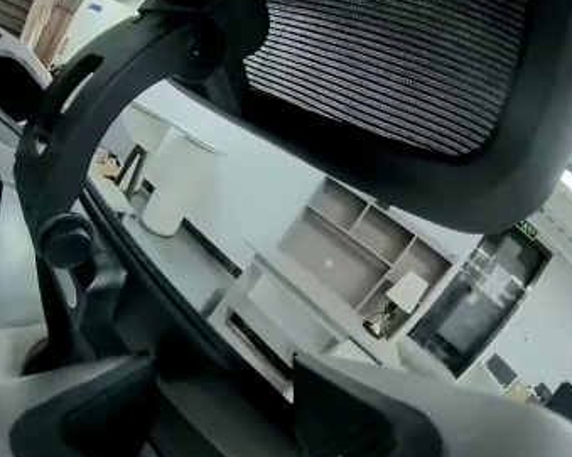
i need the depth for the surface at [199, 245] Answer: ~196 cm.
The surface at [272, 354] is less than 75 cm from camera, true? True or false? Answer: False.
How far off is the surface at [318, 279] from the surface at [250, 326]? Answer: ~53 cm.
Say the depth of the surface at [262, 252]. Answer: ~138 cm.
Need the closer of the surface at [102, 27] and the surface at [186, 103] to the camera. Answer: The surface at [186, 103].
What's the z-distance of the surface at [250, 326] from the camera? Answer: ~158 cm.
does the camera sit more than 370 cm from the surface at [318, 279]
True or false? Answer: False.
